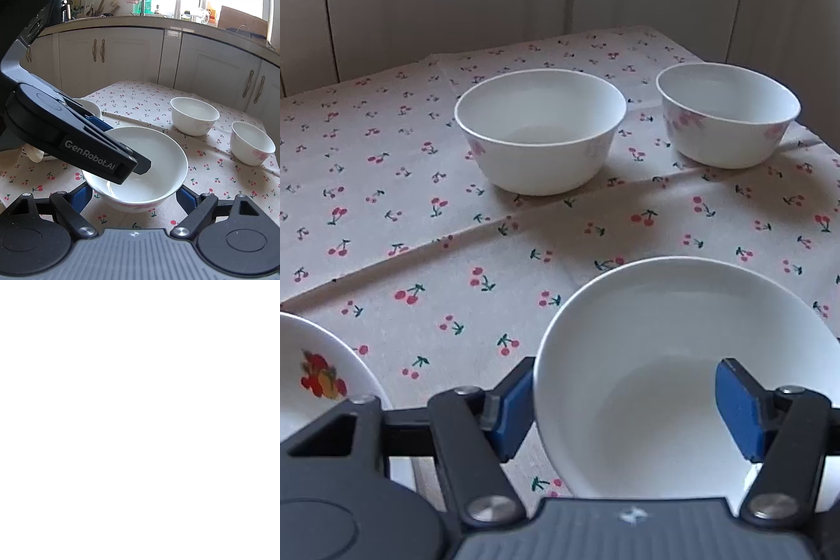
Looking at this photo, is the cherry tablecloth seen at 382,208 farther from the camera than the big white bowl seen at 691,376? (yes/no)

yes

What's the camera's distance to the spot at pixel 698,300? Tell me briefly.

17.0 cm.

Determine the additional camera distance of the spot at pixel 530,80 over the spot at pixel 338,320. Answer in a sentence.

The spot at pixel 530,80 is 8.4 cm farther back.

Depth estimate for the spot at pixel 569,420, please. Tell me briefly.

Approximately 15.0 cm.

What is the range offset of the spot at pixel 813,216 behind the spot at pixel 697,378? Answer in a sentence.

My estimate is 13.1 cm.

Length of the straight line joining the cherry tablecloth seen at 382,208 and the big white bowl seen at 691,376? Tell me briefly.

Somewhere around 23.7 cm.

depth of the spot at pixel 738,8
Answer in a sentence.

It's roughly 81.1 cm from the lens.

